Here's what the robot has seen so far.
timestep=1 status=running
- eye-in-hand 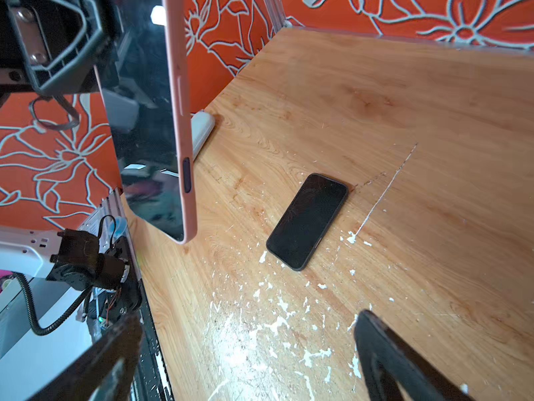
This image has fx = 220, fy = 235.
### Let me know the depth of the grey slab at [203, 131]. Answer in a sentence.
I'd say 57.1 cm.

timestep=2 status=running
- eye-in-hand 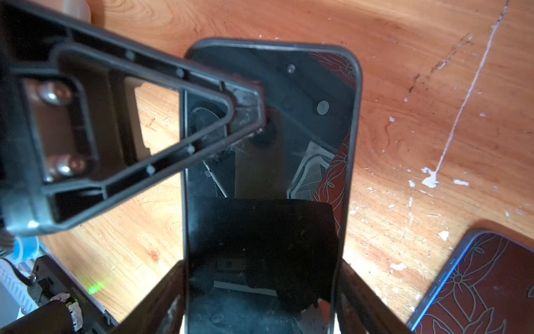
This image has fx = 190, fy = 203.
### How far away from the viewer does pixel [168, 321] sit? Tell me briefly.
Roughly 7.8 cm.

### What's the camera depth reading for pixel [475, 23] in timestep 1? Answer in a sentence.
The depth is 40.2 cm.

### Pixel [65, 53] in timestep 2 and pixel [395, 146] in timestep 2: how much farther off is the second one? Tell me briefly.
About 10.9 cm.

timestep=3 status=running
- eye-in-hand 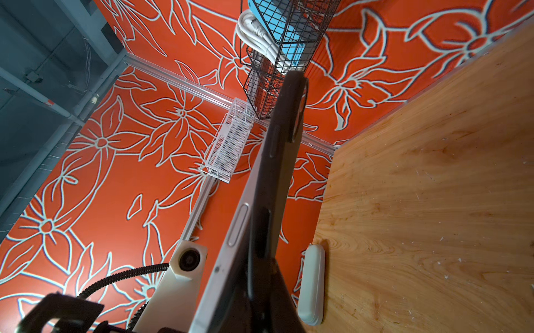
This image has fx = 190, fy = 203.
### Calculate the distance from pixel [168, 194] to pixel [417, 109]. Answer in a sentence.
It comes to 77.3 cm.

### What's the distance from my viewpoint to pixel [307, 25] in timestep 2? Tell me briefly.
Roughly 18.7 cm from the viewpoint.

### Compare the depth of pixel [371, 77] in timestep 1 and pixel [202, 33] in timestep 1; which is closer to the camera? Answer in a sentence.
Pixel [371, 77] in timestep 1 sits closer.

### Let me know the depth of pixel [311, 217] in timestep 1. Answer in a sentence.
Its depth is about 37.0 cm.

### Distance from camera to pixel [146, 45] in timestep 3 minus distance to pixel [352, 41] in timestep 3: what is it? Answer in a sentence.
Pixel [146, 45] in timestep 3 is 27.2 cm farther back.

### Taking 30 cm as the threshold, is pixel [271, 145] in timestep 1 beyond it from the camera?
Yes

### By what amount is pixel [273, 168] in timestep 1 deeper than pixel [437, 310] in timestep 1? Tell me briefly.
Around 19.1 cm, I think.

